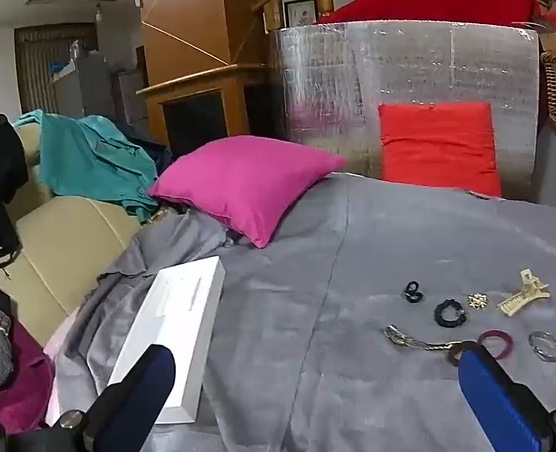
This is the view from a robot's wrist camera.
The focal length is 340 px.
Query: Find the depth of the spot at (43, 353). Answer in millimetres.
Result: The spot at (43, 353) sits about 512 mm away.
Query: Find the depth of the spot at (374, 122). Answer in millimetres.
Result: The spot at (374, 122) sits about 1177 mm away.
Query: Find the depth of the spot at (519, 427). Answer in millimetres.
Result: The spot at (519, 427) sits about 57 mm away.
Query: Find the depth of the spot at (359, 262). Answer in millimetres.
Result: The spot at (359, 262) sits about 660 mm away.
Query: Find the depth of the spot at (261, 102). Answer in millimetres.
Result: The spot at (261, 102) sits about 1235 mm away.
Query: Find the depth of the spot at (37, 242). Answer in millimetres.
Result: The spot at (37, 242) sits about 637 mm away.
